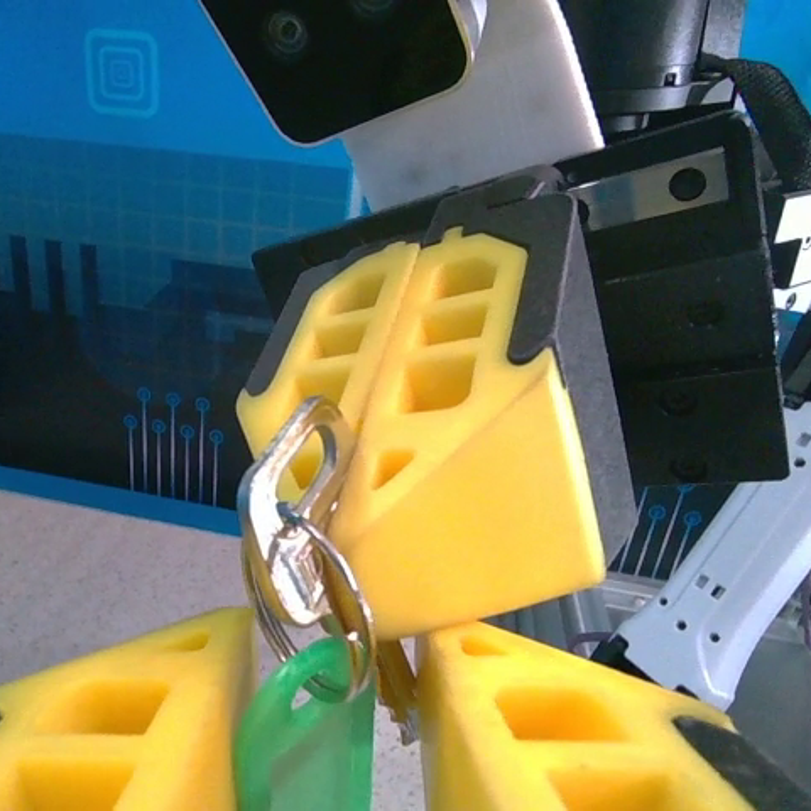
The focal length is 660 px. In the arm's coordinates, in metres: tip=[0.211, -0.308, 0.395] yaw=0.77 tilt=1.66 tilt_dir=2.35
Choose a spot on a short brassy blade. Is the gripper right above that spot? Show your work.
Short brassy blade: pixel (401, 690)
Where the gripper would land: (331, 646)
Error right in the image ≈ 0.009 m
Error up in the image ≈ -0.005 m
Image right, in the arm's axes = (cos(yaw), sin(yaw)) = (cos(0.77), sin(0.77)) = (0.718, 0.696)
Image up, in the arm's axes = (-sin(yaw), cos(yaw)) = (-0.696, 0.718)
Move = error right × image right + error up × image up = 0.009 × (0.718, 0.696) + (-0.005) × (-0.696, 0.718) = (0.010, 0.003) m
Goal = tip + move = (0.211, -0.308) + (0.010, 0.003) = (0.221, -0.305) m
Distance to move = √(0.010² + 0.003²) = 0.010 m
Lined up (within 0.02 m)? 0.010 < 0.02, so yes
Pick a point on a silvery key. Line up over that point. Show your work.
Silvery key: pixel (293, 571)
Where the gripper would land: (331, 646)
Error right in the image ≈ -0.006 m
Error up in the image ≈ -0.015 m, after correcting for the viewing angle (in raw pixels, the point is above the landing spot)
Image right, in the arm's axes = (cos(yaw), sin(yaw)) = (cos(0.77), sin(0.77)) = (0.718, 0.696)
Image up, in the arm's axes = (-sin(yaw), cos(yaw)) = (-0.696, 0.718)
Move = error right × image right + error up × image up = -0.006 × (0.718, 0.696) + (-0.015) × (-0.696, 0.718) = (0.006, -0.015) m
Goal = tip + move = (0.211, -0.308) + (0.006, -0.015) = (0.217, -0.323) m
Distance to move = √(0.006² + (-0.015)²) = 0.016 m
Lined up before the move (within 0.02 m)? 0.016 < 0.02, so yes
